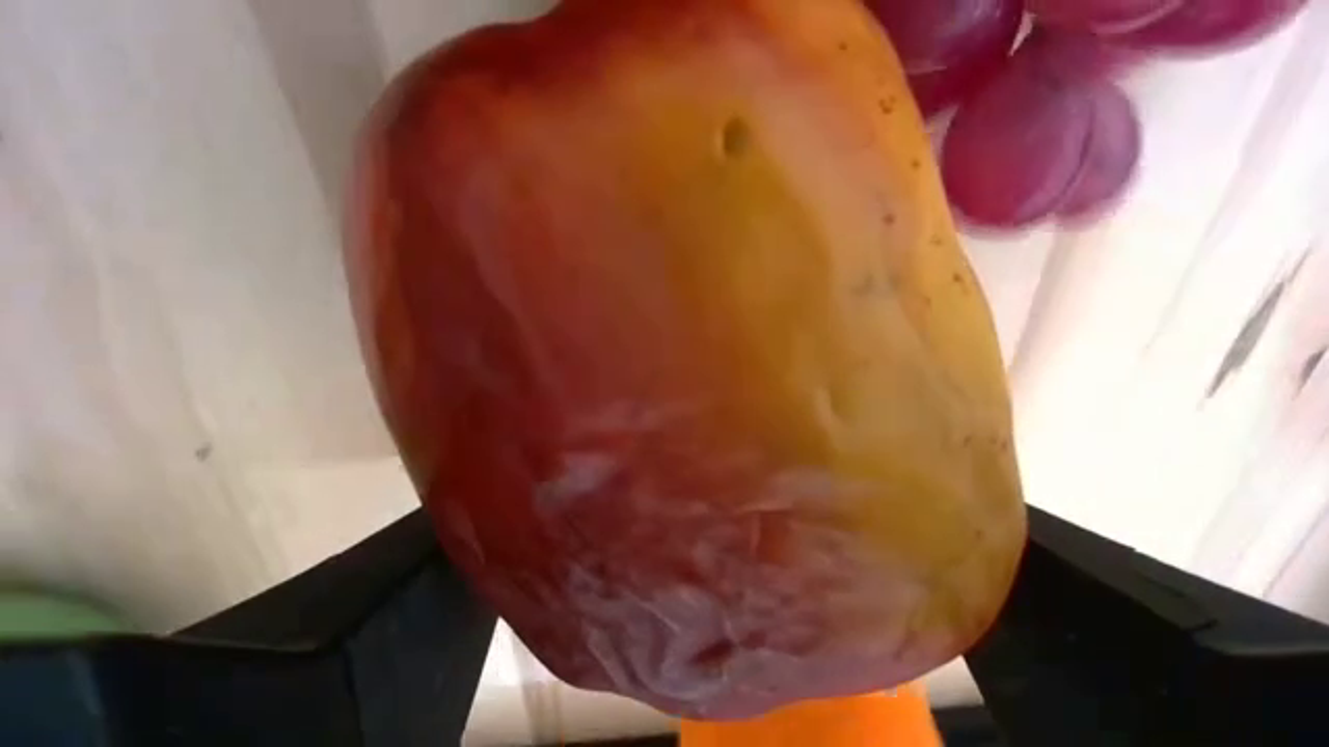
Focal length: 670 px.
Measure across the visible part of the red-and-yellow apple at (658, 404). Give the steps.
True span ≈ 6.2 cm
Edge pixels: (415, 485), (983, 296)
Span in pixels = √((983 − 415)² + (485 − 296)²) = 599 px
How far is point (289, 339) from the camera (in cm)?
12.3
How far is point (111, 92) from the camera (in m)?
0.098
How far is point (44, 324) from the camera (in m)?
0.117
